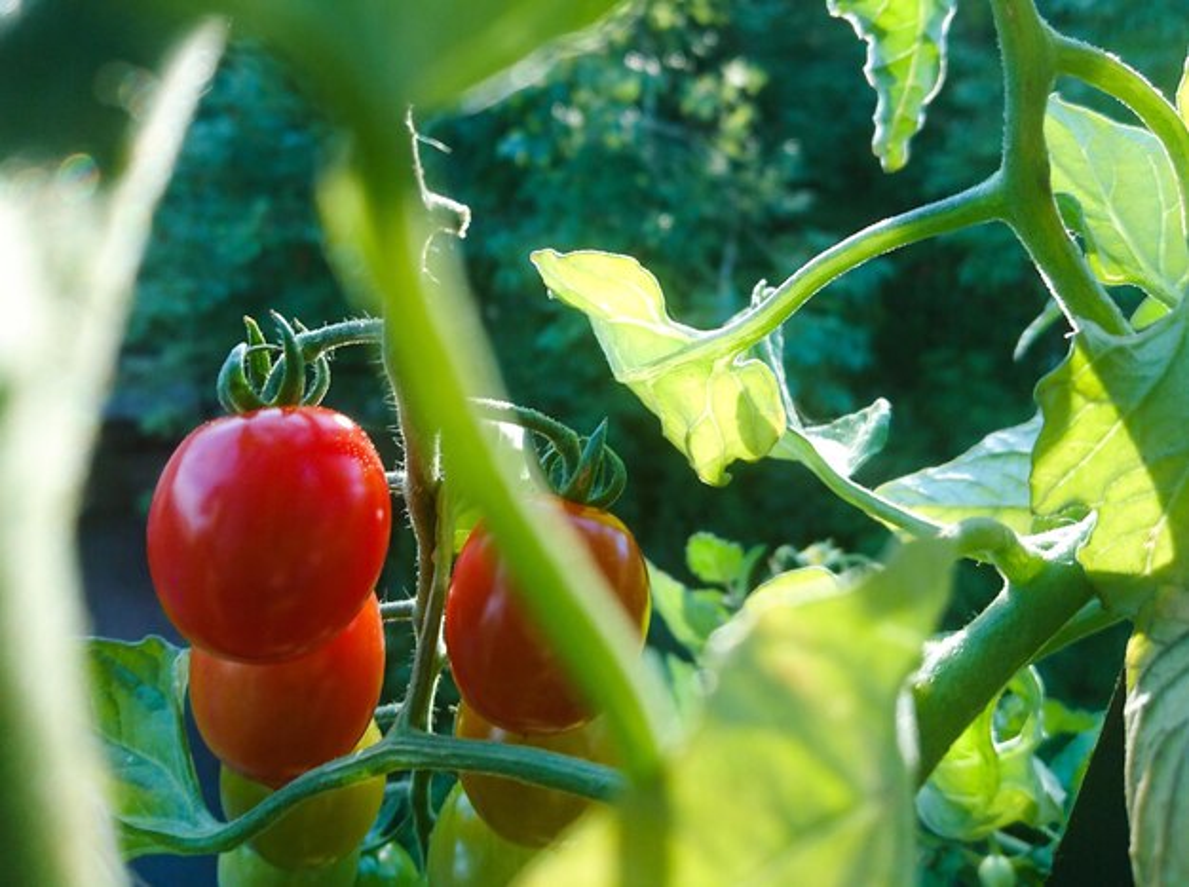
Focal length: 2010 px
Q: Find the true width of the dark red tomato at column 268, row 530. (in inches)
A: 1.3
